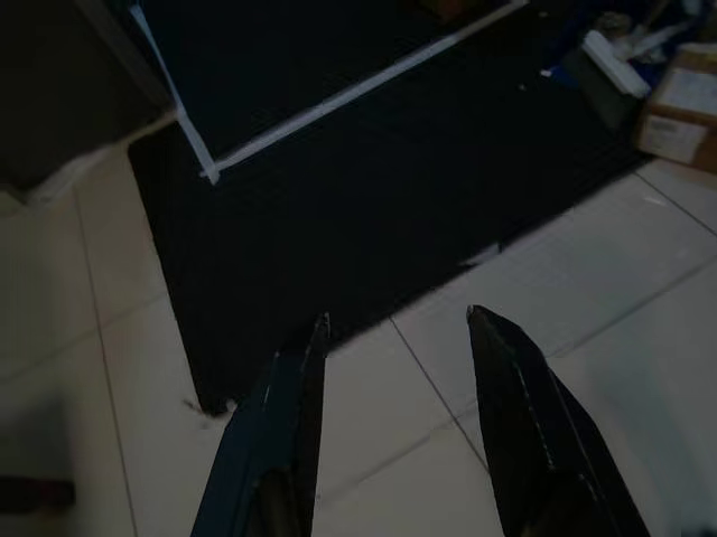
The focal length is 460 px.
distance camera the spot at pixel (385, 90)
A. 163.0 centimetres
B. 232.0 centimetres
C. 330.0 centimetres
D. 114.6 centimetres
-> D
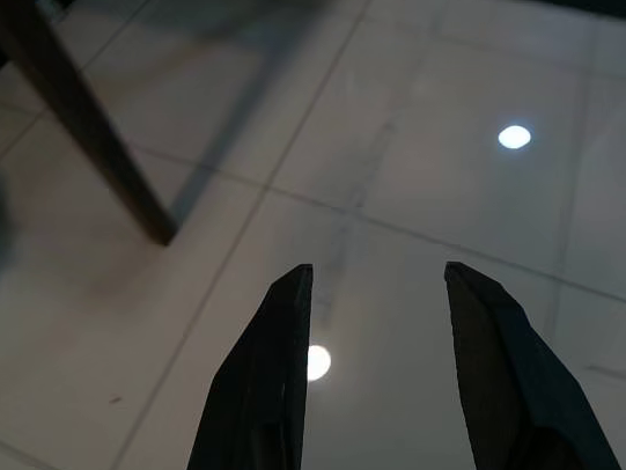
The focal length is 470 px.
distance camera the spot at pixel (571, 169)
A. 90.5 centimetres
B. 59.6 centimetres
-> A
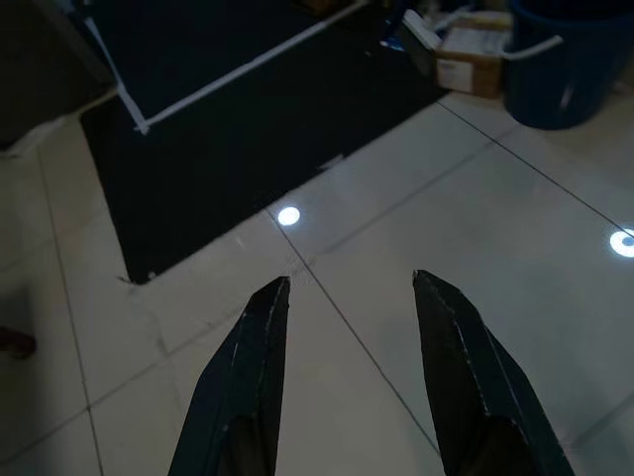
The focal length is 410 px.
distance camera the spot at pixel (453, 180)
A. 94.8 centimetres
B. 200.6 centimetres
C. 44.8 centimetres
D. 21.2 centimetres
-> A
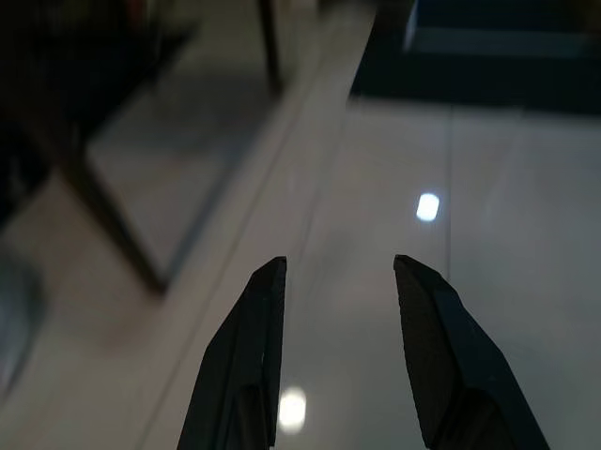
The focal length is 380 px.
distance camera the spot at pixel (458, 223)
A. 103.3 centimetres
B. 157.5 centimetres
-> A
